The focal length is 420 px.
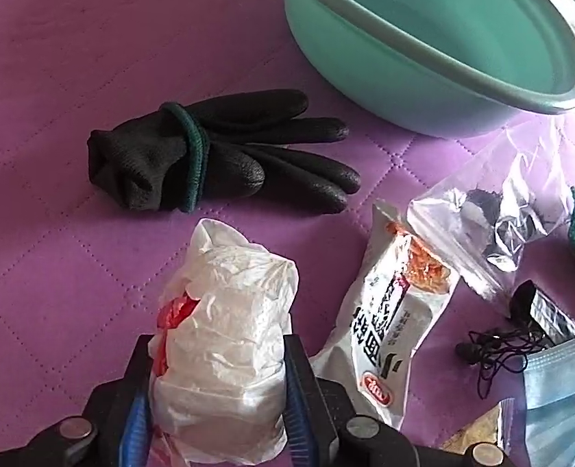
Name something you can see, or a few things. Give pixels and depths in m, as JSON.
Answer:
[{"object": "noodle packet", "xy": [393, 315], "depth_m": 0.209}, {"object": "crumpled white plastic bag", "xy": [226, 348], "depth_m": 0.094}]

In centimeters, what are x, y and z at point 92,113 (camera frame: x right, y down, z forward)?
(-11.9, -7.7, 23.6)

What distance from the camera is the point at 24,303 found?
0.182 meters

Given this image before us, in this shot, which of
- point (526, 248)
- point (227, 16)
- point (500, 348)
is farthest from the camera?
point (227, 16)

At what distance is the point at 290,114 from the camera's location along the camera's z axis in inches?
9.31

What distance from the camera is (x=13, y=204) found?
20.0cm

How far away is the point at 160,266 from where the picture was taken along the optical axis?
21.0cm

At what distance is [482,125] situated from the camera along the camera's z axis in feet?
0.833

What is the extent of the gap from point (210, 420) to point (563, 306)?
28.4 centimetres

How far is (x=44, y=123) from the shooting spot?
0.224 meters

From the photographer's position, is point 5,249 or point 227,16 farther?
point 227,16

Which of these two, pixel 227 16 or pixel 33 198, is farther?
pixel 227 16

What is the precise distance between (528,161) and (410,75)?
103 millimetres

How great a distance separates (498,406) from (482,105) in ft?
0.550

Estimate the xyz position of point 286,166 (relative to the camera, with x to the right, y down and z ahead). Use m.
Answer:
(0.000, -0.036, 0.223)

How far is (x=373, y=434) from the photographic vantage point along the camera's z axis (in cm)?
7.7

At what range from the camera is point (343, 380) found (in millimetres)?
174

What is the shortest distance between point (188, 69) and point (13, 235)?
160 millimetres
